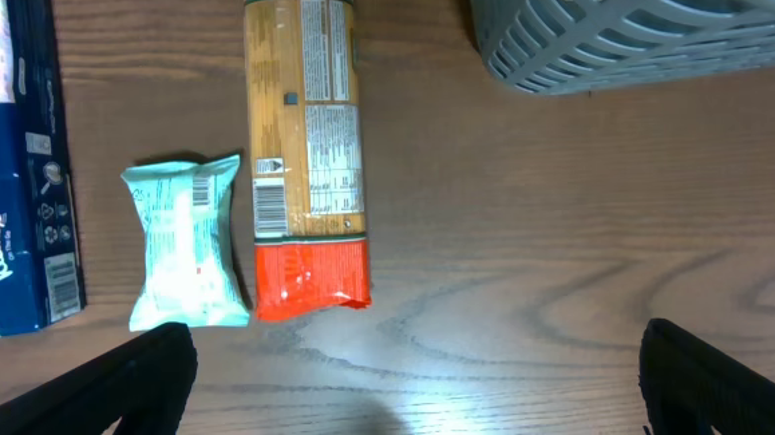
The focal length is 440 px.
Which way should the blue tissue pack be pushed to move it toward the nearest side edge of the photo, left or right?
Answer:
left
To centre the blue tissue pack, which direction would be productive to pan, left or right?
Answer:
left
Sorting the image centre and the teal packet @ <180, 189> by x descending, which comes first, the object or the centre?
Answer:
the centre
